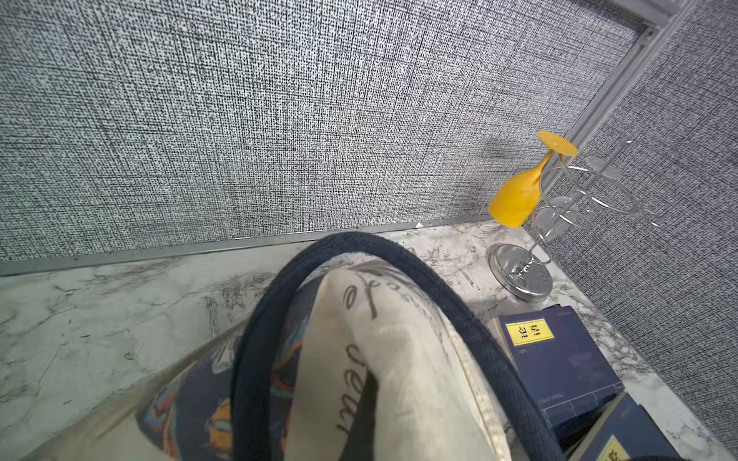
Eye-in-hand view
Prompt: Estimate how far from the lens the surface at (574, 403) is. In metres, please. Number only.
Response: 0.372

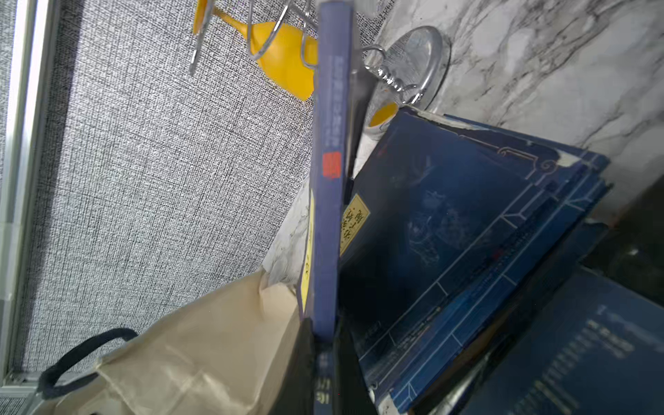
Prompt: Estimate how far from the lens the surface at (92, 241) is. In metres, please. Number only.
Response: 0.547

